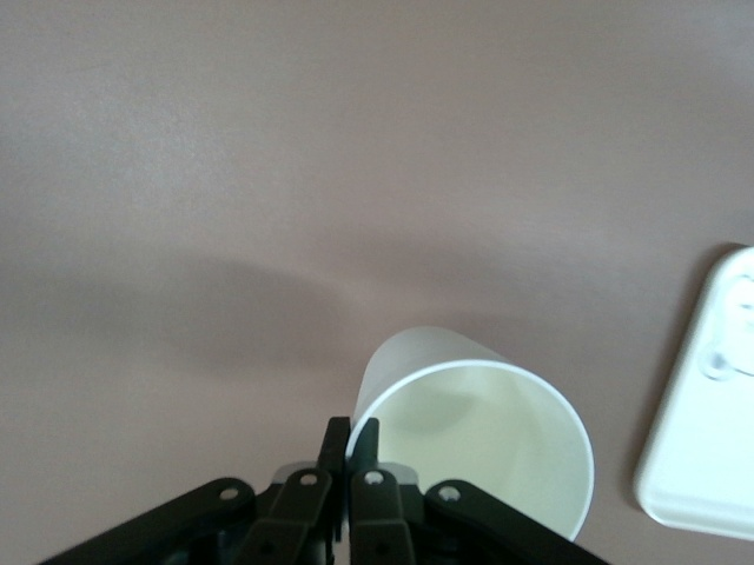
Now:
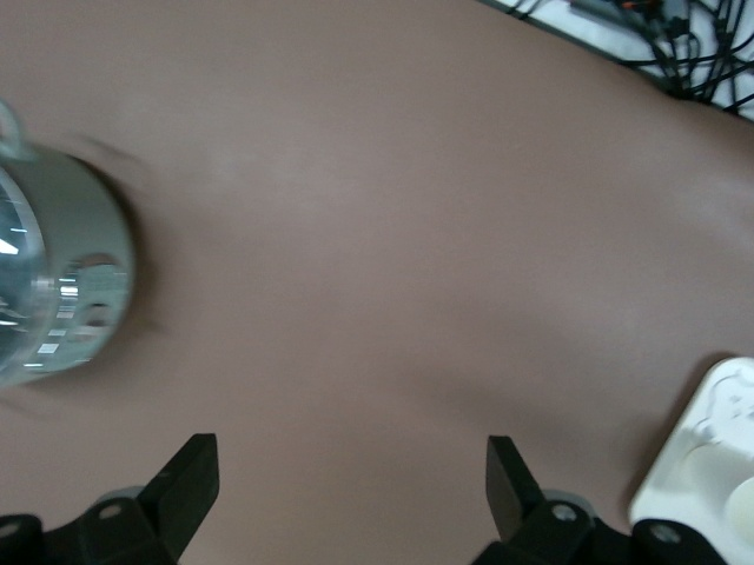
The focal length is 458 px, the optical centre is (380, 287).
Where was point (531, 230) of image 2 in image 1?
[425, 109]
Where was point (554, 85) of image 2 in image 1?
out of view
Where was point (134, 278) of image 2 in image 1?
out of view
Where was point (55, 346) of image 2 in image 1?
out of view
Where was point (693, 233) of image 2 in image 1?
[664, 74]
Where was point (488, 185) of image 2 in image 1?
[339, 43]
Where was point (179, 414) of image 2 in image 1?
out of view
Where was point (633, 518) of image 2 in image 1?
[640, 501]
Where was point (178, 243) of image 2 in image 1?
out of view
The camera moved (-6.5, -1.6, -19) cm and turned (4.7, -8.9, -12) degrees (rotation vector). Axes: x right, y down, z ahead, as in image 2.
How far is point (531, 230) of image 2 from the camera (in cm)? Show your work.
Match in image 1: (425, 109)
Lens distortion: small
Without the rotation = (425, 109) rotated by (-4.7, 8.9, 12) degrees = (529, 166)
Shift in y = 166 - 230 = -64 px
Pixels from centre = 166 - 287 = -121 px
Depth = (focal length * move down - pixels from centre * move ahead) / shift = (458 * (-1.6) - (-121) * (-19)) / (-64) = (-732.8 - 2299) / (-64) = -3031.8 / (-64) = 47.4 cm
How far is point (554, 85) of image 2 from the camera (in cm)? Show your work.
Match in image 1: out of view, so can't triangulate
Depth by eye ~ 46.1 cm
